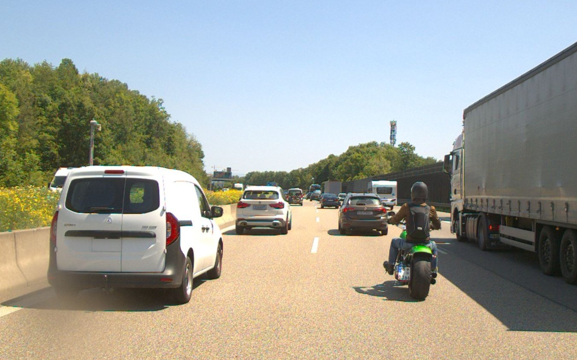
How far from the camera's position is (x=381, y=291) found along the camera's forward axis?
35.3ft

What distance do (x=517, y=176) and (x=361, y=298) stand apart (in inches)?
281

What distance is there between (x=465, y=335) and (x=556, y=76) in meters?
7.22

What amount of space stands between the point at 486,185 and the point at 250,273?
27.2 feet

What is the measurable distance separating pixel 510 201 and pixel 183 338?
36.0 feet

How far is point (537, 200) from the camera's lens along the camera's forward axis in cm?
1382

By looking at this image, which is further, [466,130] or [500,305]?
[466,130]

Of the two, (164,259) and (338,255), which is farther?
(338,255)

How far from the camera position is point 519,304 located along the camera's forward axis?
9558 millimetres

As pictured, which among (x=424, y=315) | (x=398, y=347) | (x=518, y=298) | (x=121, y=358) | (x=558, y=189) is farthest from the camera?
(x=558, y=189)

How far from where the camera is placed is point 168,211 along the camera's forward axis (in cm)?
854

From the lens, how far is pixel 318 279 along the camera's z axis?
12.1 m

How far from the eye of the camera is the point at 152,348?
681 cm

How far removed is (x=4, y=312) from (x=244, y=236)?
1509 cm

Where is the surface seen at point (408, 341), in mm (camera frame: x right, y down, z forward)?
(1243, 1598, 7082)

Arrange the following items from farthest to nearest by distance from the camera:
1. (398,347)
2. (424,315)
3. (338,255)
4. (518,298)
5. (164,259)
(338,255), (518,298), (424,315), (164,259), (398,347)

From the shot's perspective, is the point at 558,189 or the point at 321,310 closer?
the point at 321,310

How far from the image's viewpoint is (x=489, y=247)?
60.3 ft

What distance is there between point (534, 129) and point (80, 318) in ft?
32.7

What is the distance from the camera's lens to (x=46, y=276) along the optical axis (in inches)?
316

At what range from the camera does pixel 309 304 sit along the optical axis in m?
9.44

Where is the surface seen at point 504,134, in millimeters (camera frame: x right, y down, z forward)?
(5272, -1054, 16728)

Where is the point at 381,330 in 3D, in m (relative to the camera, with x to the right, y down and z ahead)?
(1.03, 1.61, 7.63)
